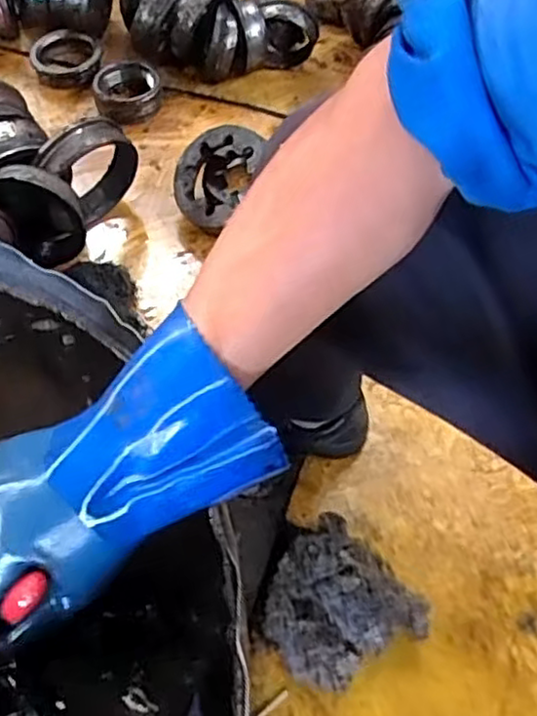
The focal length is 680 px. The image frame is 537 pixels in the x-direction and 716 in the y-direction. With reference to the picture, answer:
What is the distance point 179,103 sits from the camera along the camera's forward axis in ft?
4.182

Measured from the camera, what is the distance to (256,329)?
38.3cm

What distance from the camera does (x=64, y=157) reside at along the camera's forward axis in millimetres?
937

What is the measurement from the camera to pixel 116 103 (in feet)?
3.980

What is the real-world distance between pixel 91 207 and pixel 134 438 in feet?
2.619

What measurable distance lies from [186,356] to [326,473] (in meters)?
0.545

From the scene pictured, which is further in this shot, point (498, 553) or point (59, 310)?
point (498, 553)

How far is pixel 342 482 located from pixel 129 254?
1.528 feet

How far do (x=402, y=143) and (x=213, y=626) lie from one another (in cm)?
31.8

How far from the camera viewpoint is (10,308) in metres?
0.562

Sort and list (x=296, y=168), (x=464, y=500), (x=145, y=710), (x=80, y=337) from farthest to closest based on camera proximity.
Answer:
(x=464, y=500), (x=80, y=337), (x=145, y=710), (x=296, y=168)

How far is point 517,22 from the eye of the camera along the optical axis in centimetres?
29.9

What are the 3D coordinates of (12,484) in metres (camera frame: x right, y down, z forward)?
(-0.142, 0.068, 0.377)

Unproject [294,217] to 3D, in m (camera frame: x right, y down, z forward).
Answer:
(0.013, -0.077, 0.366)

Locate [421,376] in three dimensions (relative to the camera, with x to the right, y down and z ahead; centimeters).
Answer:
(10.7, 0.8, 53.6)

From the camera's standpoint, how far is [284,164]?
0.383 meters

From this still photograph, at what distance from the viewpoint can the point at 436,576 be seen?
848 millimetres

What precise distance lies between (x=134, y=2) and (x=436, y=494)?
1.068 m

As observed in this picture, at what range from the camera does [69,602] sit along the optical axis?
392 mm

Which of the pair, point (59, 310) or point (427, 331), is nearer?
point (427, 331)

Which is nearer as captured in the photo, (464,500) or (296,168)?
(296,168)

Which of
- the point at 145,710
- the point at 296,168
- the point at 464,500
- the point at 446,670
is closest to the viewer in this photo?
the point at 296,168

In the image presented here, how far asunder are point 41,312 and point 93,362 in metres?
0.068
